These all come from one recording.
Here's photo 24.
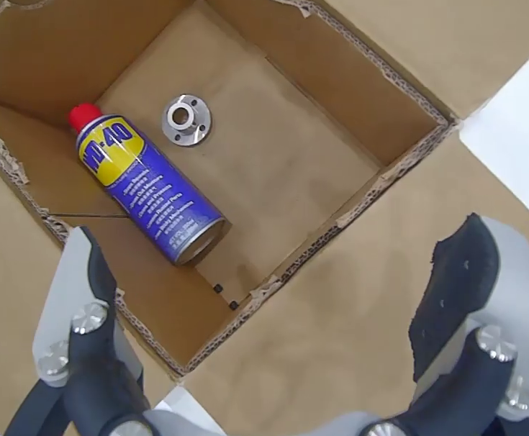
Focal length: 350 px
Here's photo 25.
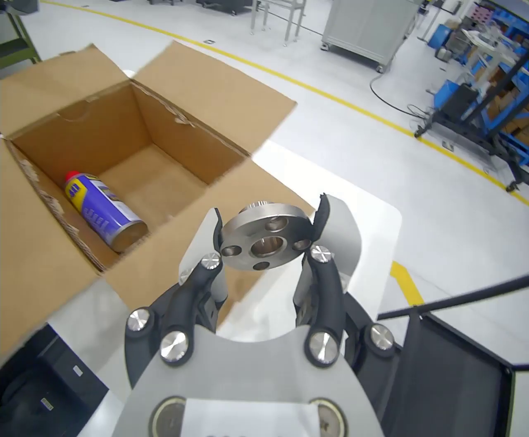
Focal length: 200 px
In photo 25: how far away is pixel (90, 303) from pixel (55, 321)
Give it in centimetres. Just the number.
6.0

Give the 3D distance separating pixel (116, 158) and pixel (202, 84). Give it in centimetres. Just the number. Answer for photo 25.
27.6

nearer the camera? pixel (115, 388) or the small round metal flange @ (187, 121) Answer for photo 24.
pixel (115, 388)

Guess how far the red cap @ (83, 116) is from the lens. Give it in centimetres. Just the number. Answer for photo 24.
35.4

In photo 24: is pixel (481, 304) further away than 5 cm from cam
yes

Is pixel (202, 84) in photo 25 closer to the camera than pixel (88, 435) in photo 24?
no

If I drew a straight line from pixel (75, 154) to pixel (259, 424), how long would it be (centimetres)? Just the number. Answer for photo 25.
51.3

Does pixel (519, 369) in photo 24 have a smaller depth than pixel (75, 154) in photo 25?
yes

